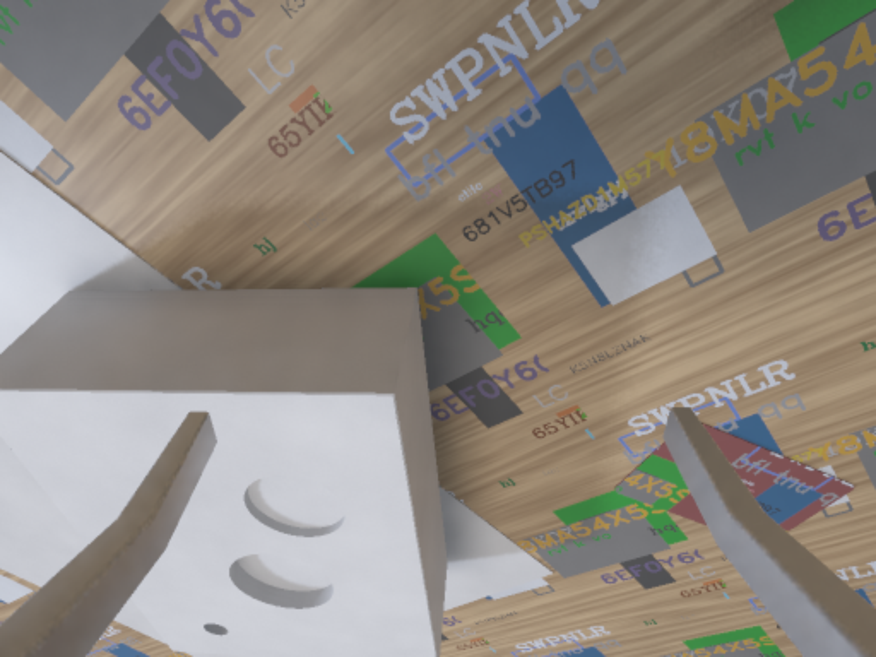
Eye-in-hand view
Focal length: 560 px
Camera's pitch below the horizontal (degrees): 52 degrees
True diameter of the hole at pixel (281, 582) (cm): 4.2cm
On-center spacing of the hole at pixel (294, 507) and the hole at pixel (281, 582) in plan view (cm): 5.4cm
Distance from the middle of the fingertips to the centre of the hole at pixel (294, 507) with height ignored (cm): 9.3cm
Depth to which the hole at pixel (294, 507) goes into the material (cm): 0.4cm
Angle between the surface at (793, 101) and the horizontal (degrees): 0 degrees
